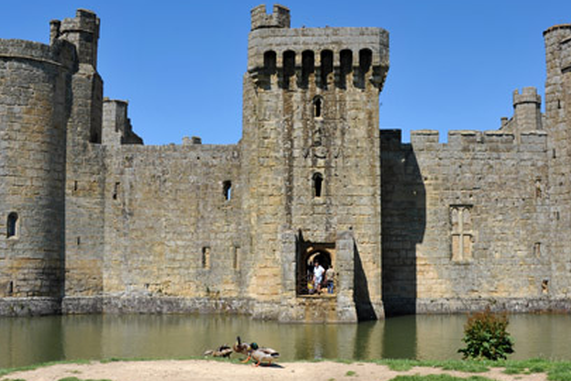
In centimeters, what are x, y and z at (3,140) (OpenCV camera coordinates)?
(-1121, -198, 2711)

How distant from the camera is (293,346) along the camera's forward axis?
17.6m

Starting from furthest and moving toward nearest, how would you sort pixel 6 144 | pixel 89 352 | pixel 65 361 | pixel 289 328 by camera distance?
pixel 6 144, pixel 289 328, pixel 89 352, pixel 65 361

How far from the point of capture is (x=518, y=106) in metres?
33.1

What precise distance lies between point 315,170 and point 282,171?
4.09ft

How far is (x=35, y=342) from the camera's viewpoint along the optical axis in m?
19.1

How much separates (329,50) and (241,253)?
30.0 feet

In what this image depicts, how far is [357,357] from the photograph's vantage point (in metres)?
15.1

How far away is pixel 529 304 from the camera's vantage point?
27207 mm

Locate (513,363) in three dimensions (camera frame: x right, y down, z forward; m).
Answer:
(4.14, 3.13, 11.85)

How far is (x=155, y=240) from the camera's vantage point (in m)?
29.1

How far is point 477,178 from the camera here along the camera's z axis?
28061 mm

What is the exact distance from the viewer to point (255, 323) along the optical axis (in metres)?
24.3

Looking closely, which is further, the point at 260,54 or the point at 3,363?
the point at 260,54

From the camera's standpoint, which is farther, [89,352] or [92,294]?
[92,294]

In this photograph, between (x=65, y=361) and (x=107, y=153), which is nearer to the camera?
(x=65, y=361)

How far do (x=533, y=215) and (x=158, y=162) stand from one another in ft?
53.2

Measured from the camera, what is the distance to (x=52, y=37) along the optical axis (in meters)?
30.2

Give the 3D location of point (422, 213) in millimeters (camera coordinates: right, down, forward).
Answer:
(5767, 981, 27971)

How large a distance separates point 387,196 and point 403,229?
5.09 ft

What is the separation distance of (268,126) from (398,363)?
15083mm

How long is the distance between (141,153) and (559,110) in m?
17.9

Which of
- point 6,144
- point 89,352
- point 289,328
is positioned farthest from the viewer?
point 6,144
